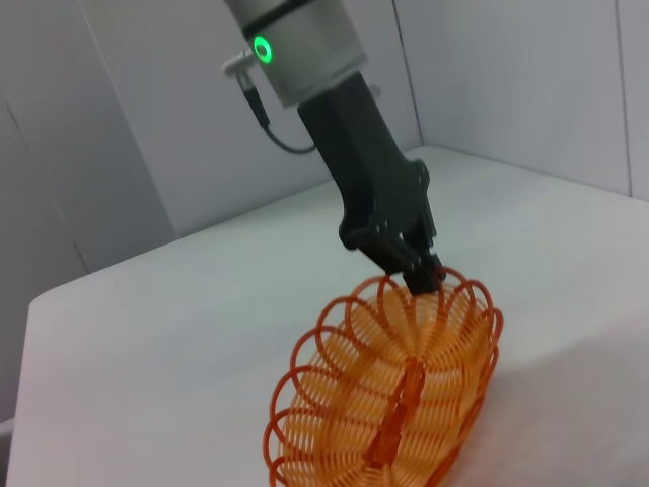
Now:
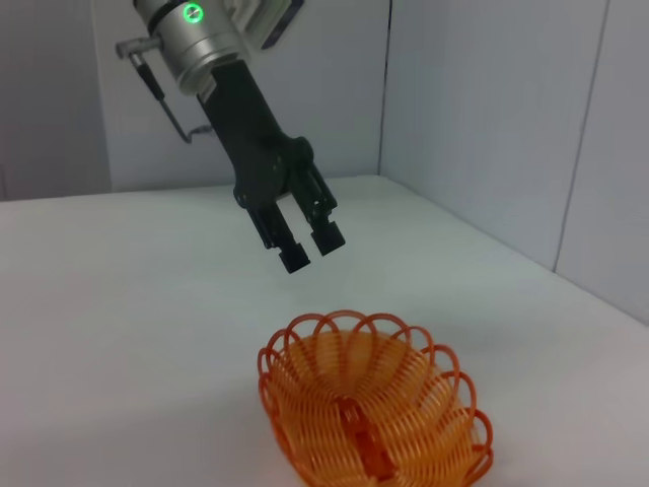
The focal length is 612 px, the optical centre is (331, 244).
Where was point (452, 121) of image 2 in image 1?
[482, 71]
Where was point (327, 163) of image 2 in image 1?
hidden
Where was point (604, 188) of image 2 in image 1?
out of view
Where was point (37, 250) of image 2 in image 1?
[125, 314]
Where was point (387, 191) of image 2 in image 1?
[436, 159]
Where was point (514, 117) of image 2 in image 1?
[544, 49]
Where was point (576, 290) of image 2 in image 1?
out of view
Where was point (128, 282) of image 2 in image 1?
[214, 323]
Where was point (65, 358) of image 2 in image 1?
[177, 412]
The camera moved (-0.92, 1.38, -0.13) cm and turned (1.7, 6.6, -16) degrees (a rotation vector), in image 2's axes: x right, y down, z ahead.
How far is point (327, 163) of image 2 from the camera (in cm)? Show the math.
Same point in image 1: hidden, so can't triangulate
Estimated depth: about 94.3 cm
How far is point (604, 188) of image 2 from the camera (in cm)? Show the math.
Same point in image 1: out of view, so can't triangulate
Estimated depth: about 56.0 cm
